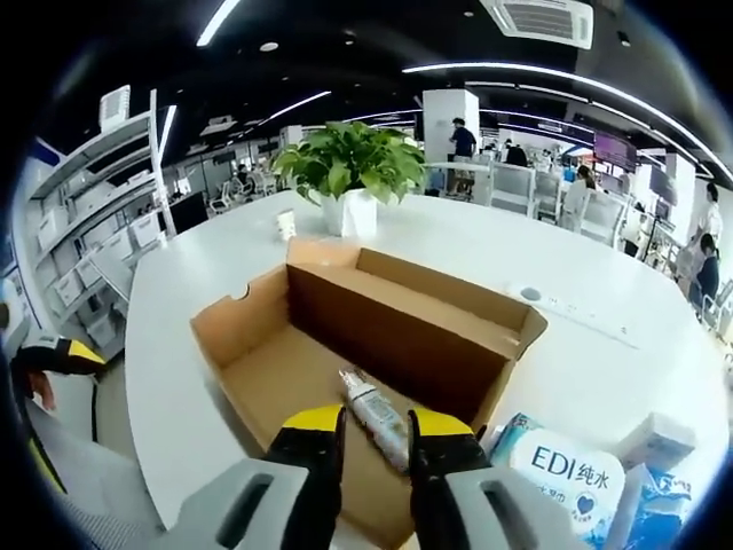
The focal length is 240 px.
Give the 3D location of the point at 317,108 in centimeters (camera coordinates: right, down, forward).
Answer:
(-157.3, -495.1, 477.6)

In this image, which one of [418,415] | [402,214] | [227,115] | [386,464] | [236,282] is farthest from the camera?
[227,115]

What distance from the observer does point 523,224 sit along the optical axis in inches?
27.38

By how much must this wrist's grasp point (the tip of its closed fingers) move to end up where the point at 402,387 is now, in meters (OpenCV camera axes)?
(0.015, 0.040, 0.115)

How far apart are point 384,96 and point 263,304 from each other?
6382 mm

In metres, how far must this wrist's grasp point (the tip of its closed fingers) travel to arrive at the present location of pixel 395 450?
0.080

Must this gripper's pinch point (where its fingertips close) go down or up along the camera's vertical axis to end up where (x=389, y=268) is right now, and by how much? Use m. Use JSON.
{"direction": "up", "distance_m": 0.102}

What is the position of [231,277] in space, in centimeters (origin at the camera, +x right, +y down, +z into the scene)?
(-33.8, -4.5, 48.7)

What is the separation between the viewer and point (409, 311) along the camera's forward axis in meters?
0.215

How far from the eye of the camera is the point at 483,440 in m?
0.185

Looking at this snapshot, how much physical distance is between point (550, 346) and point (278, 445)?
0.338m

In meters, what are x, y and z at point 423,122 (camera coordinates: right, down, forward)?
(1.081, -4.185, 4.609)

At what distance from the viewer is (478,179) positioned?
8.716ft

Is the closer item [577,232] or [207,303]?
[207,303]

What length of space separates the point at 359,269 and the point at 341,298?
0.178 metres

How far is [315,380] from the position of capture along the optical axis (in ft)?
0.838

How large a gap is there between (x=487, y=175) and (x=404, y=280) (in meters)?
2.859

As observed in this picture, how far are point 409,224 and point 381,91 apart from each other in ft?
18.473

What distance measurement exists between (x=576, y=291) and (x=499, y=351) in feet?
1.203

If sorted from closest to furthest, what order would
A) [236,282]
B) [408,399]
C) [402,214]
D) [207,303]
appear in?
[408,399] → [207,303] → [236,282] → [402,214]

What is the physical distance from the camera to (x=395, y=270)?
0.392m

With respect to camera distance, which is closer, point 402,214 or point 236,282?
point 236,282

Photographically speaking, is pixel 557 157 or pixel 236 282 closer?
pixel 236 282

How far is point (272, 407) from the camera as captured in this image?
22.4 centimetres

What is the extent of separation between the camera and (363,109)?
4851mm

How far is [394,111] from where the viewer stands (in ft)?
15.716

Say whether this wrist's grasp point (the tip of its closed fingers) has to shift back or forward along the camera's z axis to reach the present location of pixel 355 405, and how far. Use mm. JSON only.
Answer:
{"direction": "forward", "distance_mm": 77}
